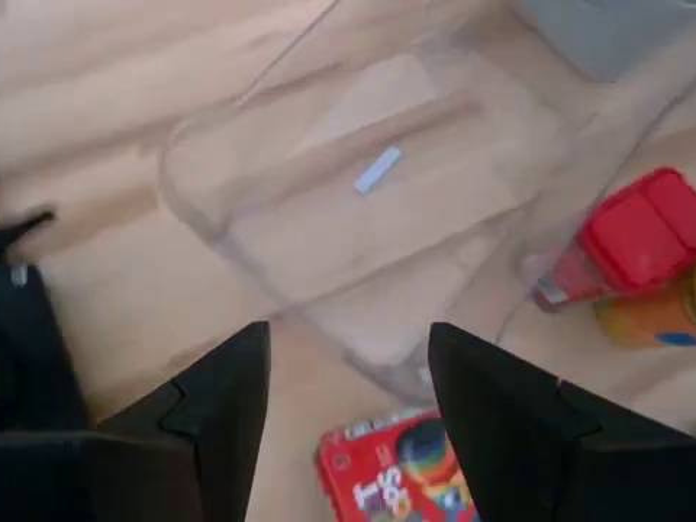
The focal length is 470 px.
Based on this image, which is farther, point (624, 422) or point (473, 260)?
point (473, 260)

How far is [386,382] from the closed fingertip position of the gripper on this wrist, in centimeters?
19.2

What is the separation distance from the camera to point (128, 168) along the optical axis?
30.1cm

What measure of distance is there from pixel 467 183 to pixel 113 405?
0.876ft

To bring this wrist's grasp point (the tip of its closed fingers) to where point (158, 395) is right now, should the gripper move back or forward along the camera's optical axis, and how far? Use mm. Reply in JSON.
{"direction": "back", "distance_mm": 41}

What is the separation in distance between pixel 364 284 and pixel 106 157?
191mm

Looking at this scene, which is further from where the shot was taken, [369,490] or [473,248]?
[473,248]

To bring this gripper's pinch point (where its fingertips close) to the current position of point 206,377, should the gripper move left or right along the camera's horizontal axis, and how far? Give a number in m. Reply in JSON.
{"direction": "left", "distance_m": 0.024}

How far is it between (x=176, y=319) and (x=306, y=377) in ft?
0.292

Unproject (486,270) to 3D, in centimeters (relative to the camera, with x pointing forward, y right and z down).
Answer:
(31.5, 9.0, 0.6)

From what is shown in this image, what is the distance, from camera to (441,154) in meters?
0.328

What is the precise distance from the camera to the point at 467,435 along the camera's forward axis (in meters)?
0.088

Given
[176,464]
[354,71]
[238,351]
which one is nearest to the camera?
[176,464]

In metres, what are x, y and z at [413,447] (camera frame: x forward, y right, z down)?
(0.249, 0.034, 0.098)

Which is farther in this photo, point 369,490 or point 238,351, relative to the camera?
point 369,490

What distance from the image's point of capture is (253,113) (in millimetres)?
319

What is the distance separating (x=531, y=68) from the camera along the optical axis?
13.74 inches

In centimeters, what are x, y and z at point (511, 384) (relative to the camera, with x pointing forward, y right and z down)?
(7.5, 2.5, 1.9)

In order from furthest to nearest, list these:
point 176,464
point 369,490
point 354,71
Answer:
point 354,71 > point 369,490 > point 176,464

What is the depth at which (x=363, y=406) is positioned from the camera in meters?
0.288

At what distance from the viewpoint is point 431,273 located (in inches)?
12.21

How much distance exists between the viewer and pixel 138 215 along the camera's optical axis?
295mm

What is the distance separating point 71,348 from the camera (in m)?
0.273

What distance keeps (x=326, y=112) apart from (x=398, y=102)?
0.051 meters

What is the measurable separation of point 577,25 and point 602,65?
3.5 cm

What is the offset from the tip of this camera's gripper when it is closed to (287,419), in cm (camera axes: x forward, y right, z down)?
(17.2, -3.8, 7.6)

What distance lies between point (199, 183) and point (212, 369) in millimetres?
248
